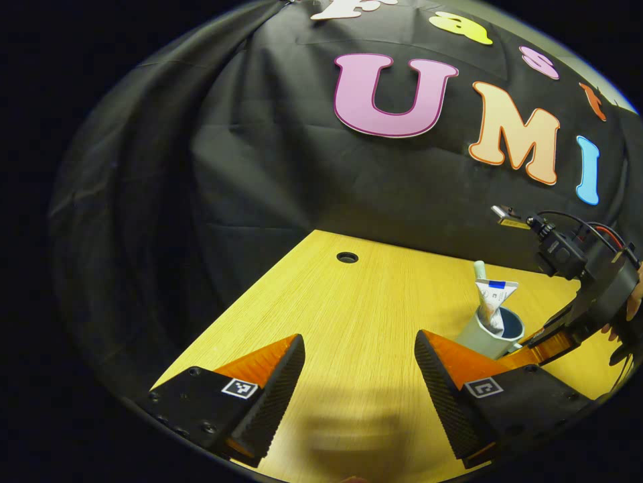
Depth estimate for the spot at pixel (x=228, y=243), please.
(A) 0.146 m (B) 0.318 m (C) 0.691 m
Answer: (C) 0.691 m
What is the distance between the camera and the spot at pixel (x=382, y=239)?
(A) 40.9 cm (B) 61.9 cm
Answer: (B) 61.9 cm
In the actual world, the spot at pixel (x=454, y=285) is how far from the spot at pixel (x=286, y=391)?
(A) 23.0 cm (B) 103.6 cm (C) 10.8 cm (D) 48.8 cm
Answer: (D) 48.8 cm
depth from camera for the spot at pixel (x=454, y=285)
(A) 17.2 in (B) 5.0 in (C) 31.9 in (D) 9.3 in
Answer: (A) 17.2 in
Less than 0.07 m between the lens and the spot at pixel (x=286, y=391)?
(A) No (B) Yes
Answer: (A) No
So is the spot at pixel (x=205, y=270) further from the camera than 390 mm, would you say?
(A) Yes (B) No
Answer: (A) Yes
